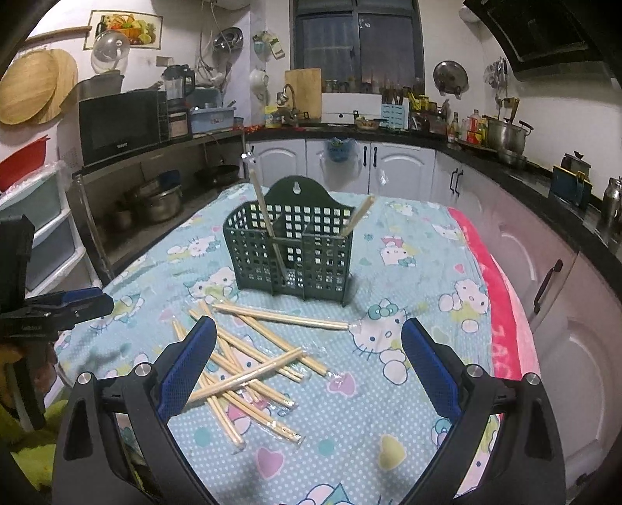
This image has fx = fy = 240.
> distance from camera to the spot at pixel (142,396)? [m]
Roughly 0.051 m.
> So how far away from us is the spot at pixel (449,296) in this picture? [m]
About 0.330 m from the camera.
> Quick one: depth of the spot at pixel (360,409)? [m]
That's 0.201 m.
